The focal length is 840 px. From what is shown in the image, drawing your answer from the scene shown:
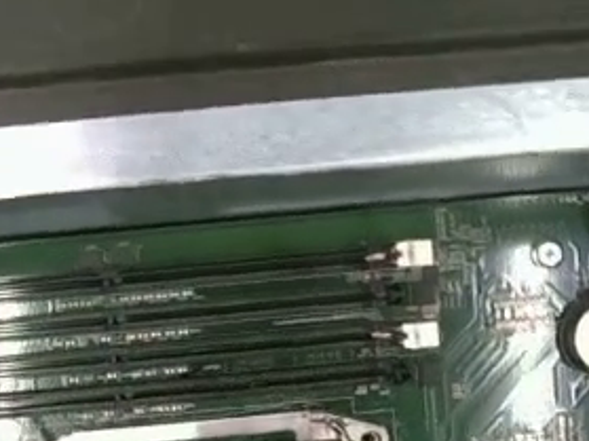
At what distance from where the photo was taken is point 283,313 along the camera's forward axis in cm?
22.7

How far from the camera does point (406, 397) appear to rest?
229mm

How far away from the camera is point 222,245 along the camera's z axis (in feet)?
0.746

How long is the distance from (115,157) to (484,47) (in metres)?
0.036

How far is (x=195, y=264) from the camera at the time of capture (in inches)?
8.91

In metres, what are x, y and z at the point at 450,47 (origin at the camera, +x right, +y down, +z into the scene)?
(0.014, -0.016, 0.081)

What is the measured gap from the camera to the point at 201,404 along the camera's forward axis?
22.3 cm

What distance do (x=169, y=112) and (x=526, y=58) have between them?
1.32 inches

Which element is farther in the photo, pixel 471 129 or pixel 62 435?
pixel 62 435

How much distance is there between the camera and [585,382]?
0.234 meters

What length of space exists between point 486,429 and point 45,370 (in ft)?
0.404

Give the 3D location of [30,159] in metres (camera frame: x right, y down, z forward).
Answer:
(-0.024, -0.006, 0.077)

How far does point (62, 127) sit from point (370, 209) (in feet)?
0.523

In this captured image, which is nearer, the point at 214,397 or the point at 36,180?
the point at 36,180

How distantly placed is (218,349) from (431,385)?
0.196 ft

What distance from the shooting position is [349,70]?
0.263 feet

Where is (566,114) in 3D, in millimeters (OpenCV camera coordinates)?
(26, -10, 82)

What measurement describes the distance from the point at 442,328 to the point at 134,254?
8.7cm

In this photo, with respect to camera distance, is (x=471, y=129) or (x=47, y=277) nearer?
(x=471, y=129)

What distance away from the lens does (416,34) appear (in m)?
0.080

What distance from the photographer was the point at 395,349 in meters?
0.224
